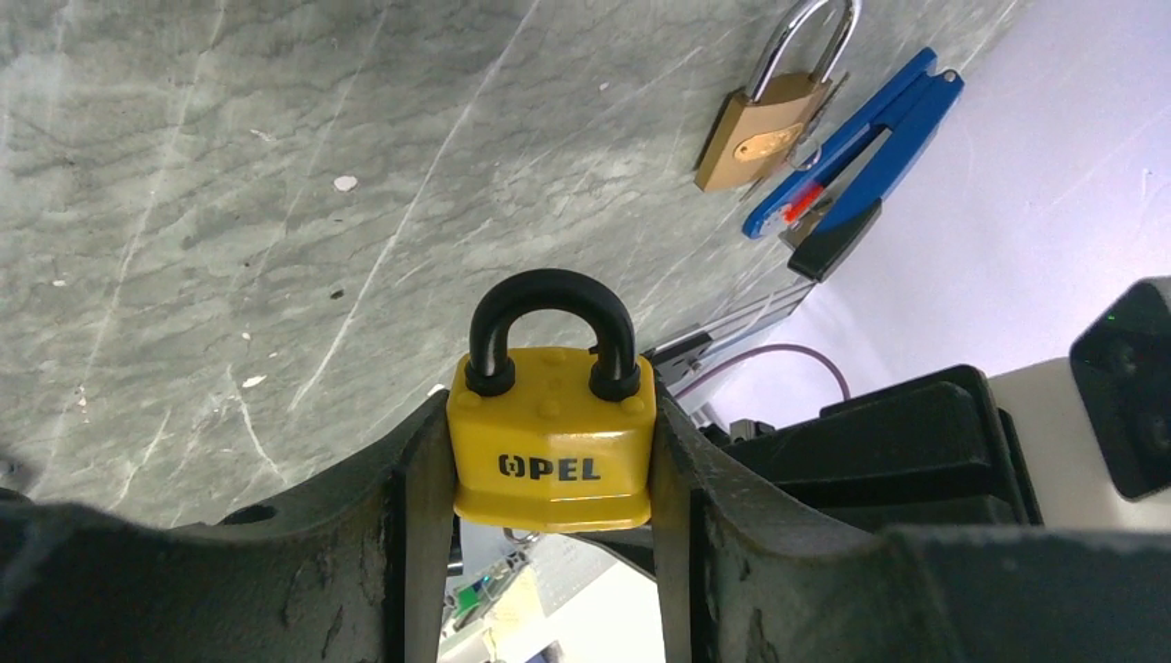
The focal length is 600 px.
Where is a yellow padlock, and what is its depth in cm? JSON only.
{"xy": [550, 406], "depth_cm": 12.2}
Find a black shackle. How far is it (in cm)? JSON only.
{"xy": [543, 289], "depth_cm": 11.0}
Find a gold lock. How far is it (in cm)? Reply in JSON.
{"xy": [769, 109], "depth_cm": 27.2}
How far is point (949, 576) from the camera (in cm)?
3.3
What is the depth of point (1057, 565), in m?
0.03
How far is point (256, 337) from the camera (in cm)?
21.0
